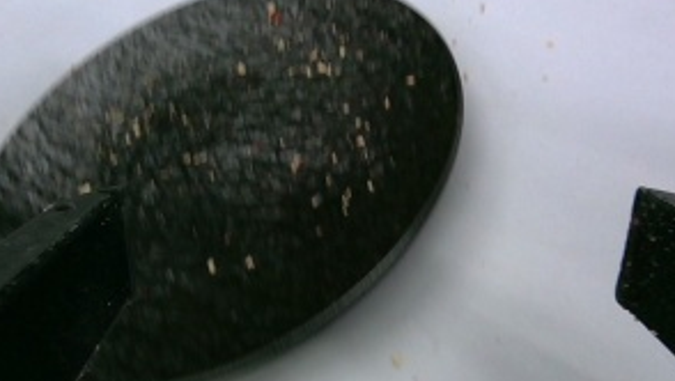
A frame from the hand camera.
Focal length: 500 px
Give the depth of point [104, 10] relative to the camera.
34.6 cm.
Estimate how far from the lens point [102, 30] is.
32.7 cm.
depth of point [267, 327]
14.4 cm.
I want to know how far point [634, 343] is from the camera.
13.7 cm.
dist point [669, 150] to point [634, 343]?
6.9 cm.
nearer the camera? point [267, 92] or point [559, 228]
Point [559, 228].
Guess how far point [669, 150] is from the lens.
16.7 cm.
